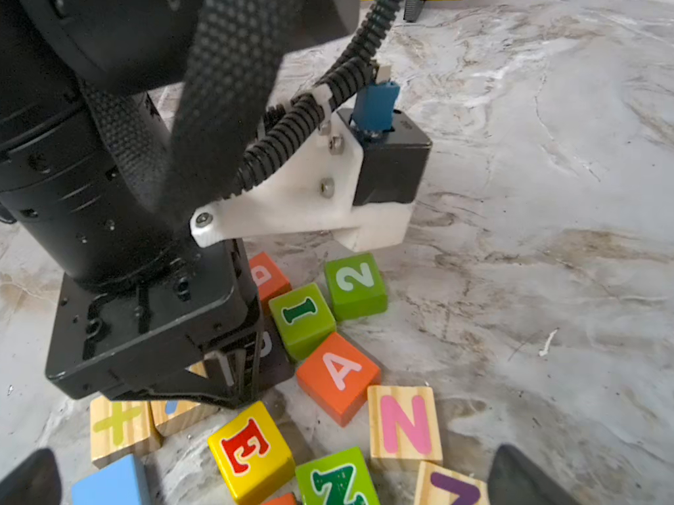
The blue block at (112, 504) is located 13.3 cm from the end effector's fingertips.
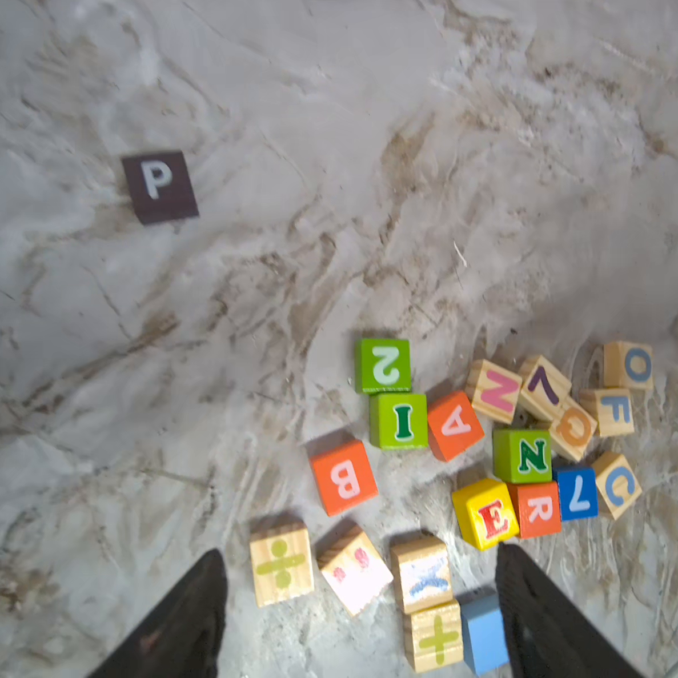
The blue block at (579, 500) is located 20.9 cm from the end effector's fingertips.
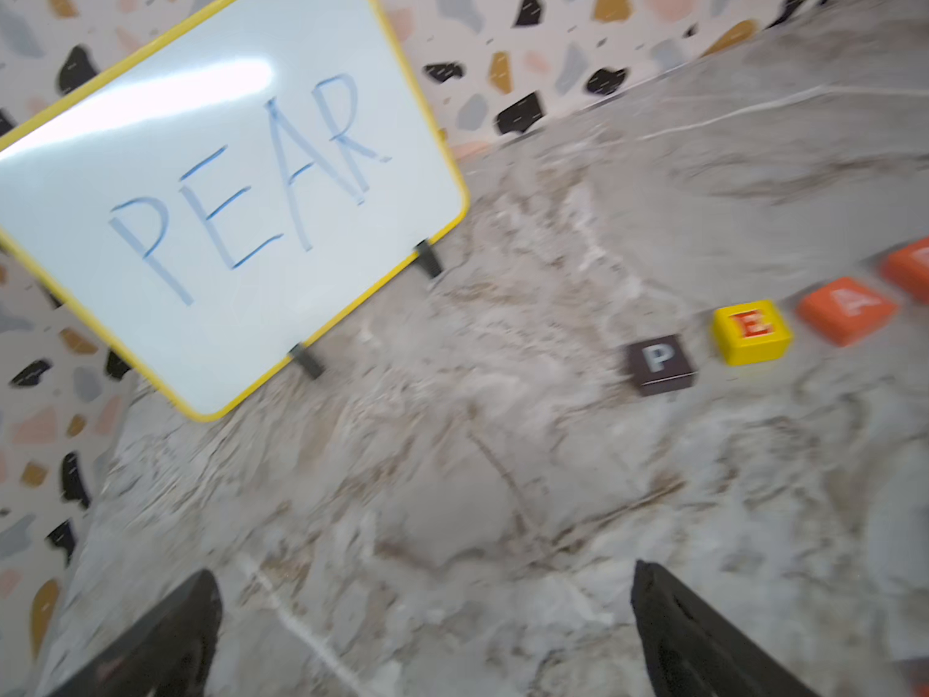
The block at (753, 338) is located 24.2 cm from the end effector's fingertips.
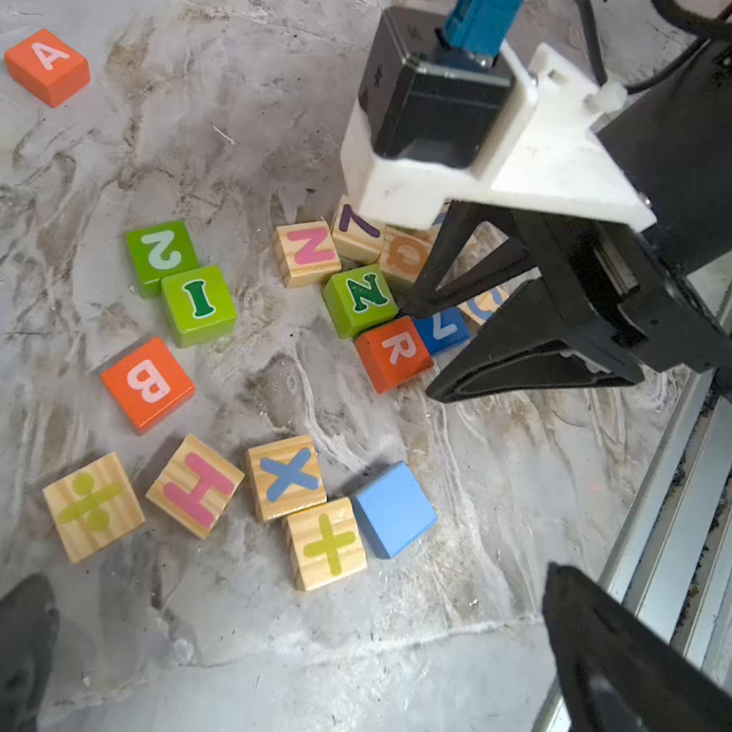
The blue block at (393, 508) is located 13.8 cm from the end effector's fingertips.
